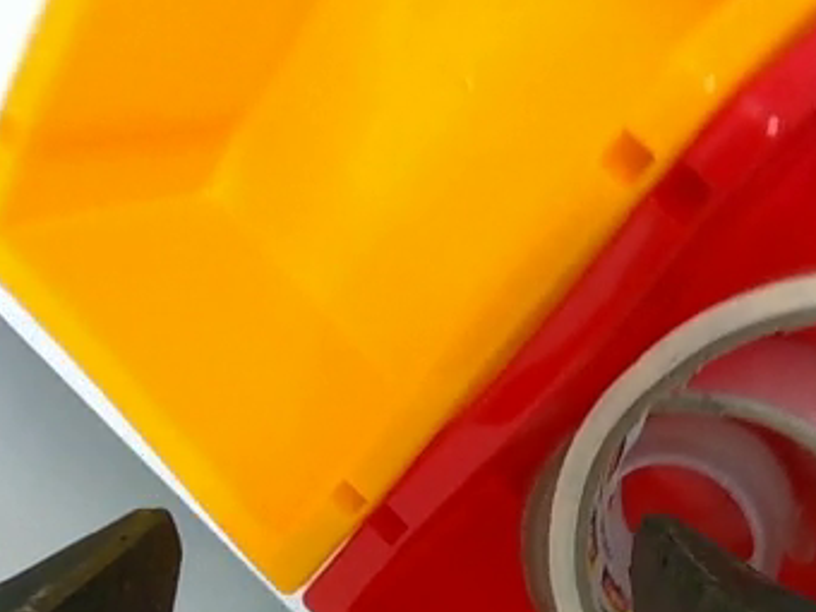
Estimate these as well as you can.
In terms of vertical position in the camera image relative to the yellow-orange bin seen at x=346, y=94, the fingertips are further down.
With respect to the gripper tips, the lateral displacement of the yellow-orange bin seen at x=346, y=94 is 1.8cm left.
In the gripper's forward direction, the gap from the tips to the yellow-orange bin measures 14.4cm.
